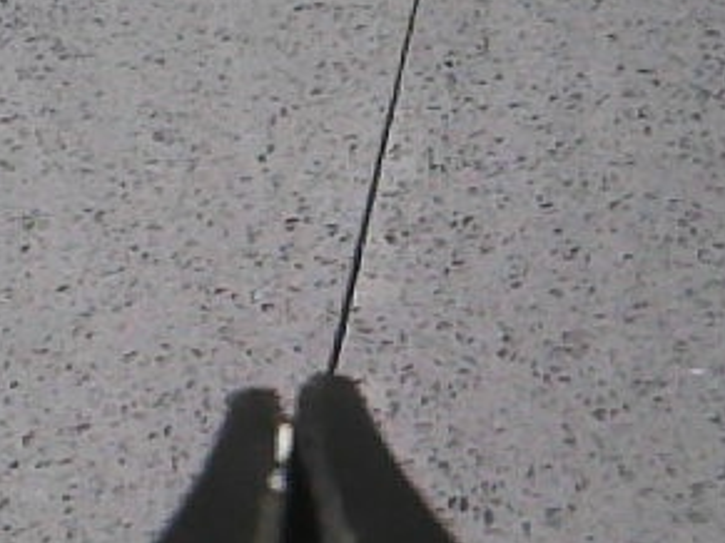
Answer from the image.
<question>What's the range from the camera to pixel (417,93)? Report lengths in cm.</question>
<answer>Roughly 31.4 cm</answer>
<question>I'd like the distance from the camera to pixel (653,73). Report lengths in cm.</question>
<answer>Roughly 31.6 cm</answer>
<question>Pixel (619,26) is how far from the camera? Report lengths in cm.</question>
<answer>Roughly 32.8 cm</answer>
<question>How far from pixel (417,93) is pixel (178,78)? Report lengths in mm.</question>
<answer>Roughly 64 mm</answer>
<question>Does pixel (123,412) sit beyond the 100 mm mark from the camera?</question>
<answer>Yes</answer>
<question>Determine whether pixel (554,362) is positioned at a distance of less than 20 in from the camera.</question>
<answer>Yes</answer>
